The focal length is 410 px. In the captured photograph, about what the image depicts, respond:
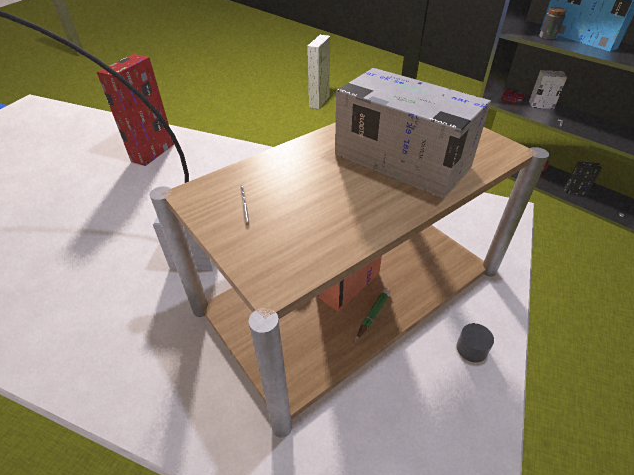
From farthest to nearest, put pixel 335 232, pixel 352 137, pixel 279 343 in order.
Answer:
pixel 352 137 → pixel 335 232 → pixel 279 343

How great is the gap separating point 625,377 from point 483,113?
134.5 centimetres

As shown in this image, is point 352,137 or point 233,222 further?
point 352,137

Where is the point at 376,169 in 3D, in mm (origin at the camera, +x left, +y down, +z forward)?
(-62, -71, 432)

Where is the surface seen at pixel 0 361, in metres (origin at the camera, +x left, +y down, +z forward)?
(0.382, 0.150, 0.499)

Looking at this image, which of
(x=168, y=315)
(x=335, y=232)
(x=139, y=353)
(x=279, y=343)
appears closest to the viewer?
(x=279, y=343)

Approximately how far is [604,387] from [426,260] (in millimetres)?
1087

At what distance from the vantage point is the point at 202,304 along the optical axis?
52.9 centimetres

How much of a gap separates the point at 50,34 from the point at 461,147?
44.6 centimetres

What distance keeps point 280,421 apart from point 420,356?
18.9 cm

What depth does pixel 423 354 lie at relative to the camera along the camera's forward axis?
500 mm

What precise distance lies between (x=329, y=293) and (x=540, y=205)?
1.725m

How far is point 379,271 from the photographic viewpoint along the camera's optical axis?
0.575 m

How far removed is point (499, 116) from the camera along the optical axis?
2502 millimetres

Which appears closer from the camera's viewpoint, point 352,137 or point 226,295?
point 352,137

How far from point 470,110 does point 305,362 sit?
0.320 meters

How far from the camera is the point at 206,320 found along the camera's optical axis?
0.538m

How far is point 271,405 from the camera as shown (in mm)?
381

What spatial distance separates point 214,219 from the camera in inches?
15.09

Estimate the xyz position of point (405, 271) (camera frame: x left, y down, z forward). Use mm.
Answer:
(-124, 48, 581)

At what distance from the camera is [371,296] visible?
0.550 metres

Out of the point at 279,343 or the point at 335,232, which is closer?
the point at 279,343

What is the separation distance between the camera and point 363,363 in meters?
0.487
